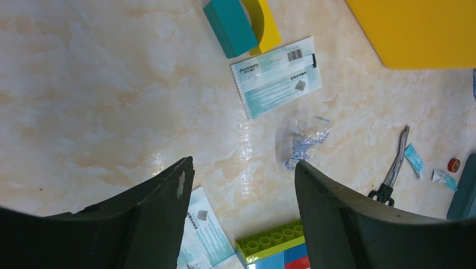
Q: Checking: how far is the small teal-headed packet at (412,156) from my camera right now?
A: Around 386 millimeters
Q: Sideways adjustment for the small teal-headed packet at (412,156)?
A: Right 274 millimeters
